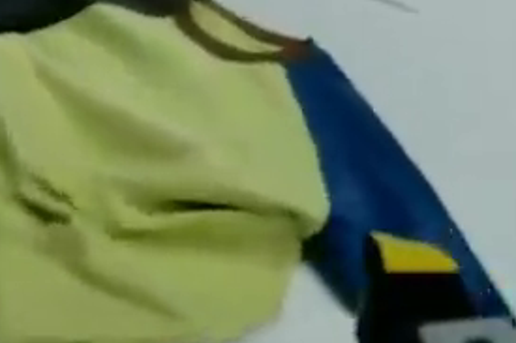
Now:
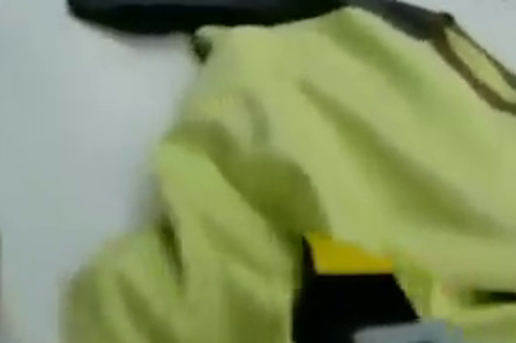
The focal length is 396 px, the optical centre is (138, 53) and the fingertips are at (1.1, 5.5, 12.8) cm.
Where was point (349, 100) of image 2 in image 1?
[75, 76]
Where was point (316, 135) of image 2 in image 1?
[42, 109]
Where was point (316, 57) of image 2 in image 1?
[56, 48]
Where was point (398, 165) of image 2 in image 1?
[110, 119]
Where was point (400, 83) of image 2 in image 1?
[130, 55]
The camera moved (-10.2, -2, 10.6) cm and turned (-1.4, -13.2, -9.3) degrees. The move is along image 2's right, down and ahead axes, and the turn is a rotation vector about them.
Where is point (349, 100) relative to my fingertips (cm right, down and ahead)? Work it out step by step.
Same point in image 1: (75, 76)
Lens distortion: too large to triangulate
Estimated depth ≈ 21.2 cm
Right of the camera ≈ 12.6 cm
Down from the camera ≈ 2.8 cm
From the fingertips = (right, down, depth) − fingertips = (12.6, 2.8, 21.2) − (1.1, 5.5, 12.8) = (11.5, -2.7, 8.4) cm
Between the fingers? no
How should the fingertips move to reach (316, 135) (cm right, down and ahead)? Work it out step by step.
Same point in image 1: (42, 109)
Lens distortion: too large to triangulate
Estimated depth ≈ 19.8 cm
Right of the camera ≈ 9.7 cm
Down from the camera ≈ 4.5 cm
From the fingertips = (right, down, depth) − fingertips = (9.7, 4.5, 19.8) − (1.1, 5.5, 12.8) = (8.6, -1.0, 7.0) cm
Between the fingers? no
